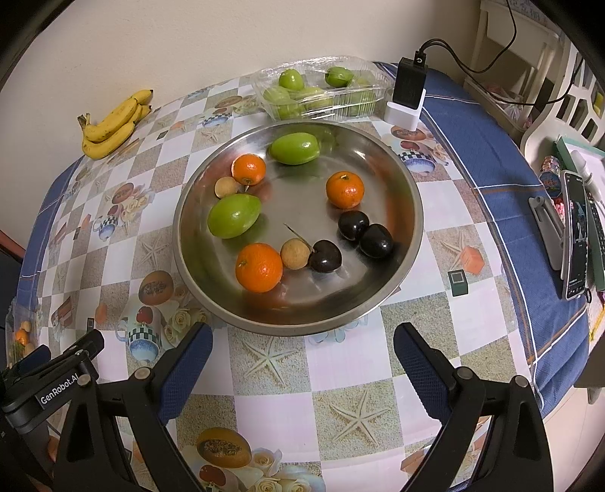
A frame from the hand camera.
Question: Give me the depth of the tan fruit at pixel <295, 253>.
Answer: 7.5 inches

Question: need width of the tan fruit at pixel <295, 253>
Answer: 0.9 inches

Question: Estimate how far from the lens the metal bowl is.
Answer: 7.7 inches

